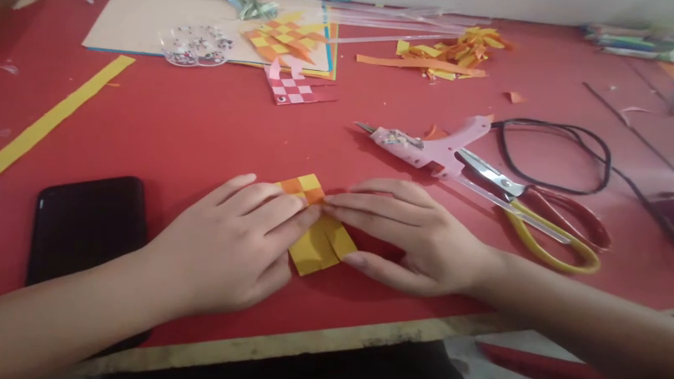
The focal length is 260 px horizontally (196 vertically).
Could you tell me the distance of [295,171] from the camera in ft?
0.857

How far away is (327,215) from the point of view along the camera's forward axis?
0.835ft

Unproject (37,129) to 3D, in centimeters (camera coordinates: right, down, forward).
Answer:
(-27.9, -7.0, 18.6)

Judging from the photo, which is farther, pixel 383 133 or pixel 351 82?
pixel 351 82

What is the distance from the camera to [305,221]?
22.9 centimetres

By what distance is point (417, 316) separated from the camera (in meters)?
0.265

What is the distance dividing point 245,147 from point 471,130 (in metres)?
0.247

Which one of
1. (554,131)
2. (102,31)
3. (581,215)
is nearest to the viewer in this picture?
(102,31)

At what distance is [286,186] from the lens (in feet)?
0.834

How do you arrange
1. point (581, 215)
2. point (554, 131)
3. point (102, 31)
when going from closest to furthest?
point (102, 31), point (581, 215), point (554, 131)

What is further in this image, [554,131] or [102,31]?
[554,131]

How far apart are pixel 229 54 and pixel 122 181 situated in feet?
0.758

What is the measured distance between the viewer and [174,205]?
0.216 m

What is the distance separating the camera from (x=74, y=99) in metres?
0.202

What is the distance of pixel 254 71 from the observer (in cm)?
28.2

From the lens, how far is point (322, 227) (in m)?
0.253

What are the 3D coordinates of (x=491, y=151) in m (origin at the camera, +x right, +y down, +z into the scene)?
(0.187, -0.068, 0.368)

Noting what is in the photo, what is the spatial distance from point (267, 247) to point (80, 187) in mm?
171

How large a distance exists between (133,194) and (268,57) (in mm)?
262

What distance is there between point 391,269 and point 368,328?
7.7 centimetres

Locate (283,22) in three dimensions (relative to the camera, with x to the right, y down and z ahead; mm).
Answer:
(-71, -314, 315)

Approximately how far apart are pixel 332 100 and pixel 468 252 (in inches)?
9.37

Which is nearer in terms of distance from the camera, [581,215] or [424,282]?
[424,282]
